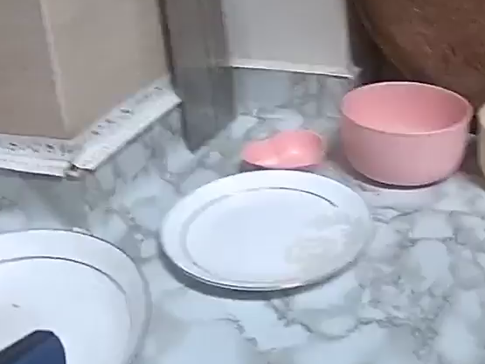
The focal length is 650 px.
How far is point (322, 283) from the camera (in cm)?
43.8
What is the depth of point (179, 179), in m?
0.576
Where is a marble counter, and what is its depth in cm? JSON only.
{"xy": [426, 334], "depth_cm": 38.6}
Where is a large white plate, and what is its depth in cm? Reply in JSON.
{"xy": [4, 320], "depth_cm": 40.5}
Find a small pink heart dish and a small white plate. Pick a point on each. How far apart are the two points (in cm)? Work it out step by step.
Small pink heart dish: pixel (284, 150), depth ≈ 58.7 cm
Small white plate: pixel (265, 227), depth ≈ 49.7 cm
Gap in the image plane ≈ 6.6 cm
Depth gap = 58.7 − 49.7 = 9.0 cm
Distance = √(gap in the image plane² + depth gap²) = √(6.6² + 9.0²) = 11.2 cm
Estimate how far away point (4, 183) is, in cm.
51.5
